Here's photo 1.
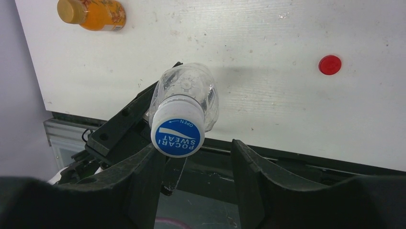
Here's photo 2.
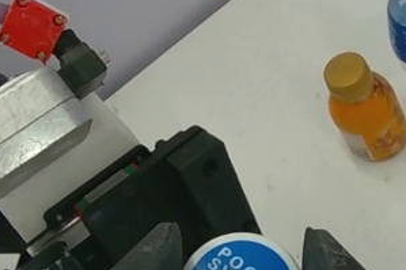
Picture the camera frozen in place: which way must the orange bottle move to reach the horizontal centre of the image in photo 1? right
